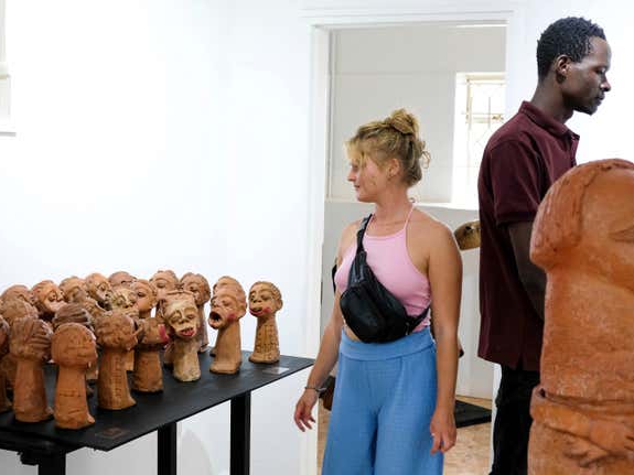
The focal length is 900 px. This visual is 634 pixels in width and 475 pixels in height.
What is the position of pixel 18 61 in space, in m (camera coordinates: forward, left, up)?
(3.05, 1.01, 0.60)

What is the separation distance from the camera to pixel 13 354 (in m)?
2.29

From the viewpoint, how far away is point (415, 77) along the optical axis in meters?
6.83

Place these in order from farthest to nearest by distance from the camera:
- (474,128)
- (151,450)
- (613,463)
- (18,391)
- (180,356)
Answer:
(474,128), (151,450), (180,356), (18,391), (613,463)

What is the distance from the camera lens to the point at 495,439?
2.37 metres

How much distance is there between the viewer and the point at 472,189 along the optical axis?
700 cm

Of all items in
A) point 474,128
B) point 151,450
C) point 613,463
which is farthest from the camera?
point 474,128

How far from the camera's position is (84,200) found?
342 cm

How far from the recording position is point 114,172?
3603 millimetres

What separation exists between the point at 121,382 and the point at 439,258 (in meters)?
0.92

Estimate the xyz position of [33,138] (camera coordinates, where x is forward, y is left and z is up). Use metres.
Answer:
(3.13, 0.99, 0.35)

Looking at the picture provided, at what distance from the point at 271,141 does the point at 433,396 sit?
7.20 ft

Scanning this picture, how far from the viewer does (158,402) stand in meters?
2.54

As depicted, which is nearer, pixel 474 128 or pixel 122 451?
pixel 122 451

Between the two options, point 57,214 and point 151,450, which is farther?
point 151,450

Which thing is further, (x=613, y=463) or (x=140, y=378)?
(x=140, y=378)

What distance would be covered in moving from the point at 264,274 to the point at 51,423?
2.18 meters

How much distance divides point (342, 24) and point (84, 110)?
139cm

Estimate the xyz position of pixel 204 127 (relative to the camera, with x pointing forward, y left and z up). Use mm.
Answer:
(4261, 532, 521)

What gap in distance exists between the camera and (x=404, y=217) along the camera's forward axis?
97.0 inches

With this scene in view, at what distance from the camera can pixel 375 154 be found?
2439mm

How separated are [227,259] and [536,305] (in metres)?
2.52

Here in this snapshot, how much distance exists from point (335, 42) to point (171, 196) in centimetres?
339
